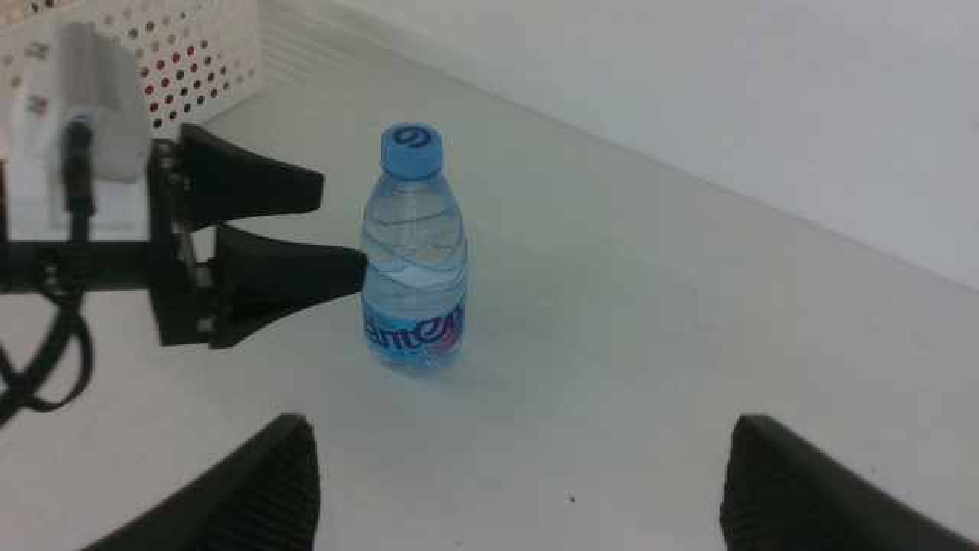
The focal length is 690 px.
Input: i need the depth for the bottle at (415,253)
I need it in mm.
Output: Approximately 384 millimetres.
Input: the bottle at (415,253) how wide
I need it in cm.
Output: Approximately 6 centimetres.
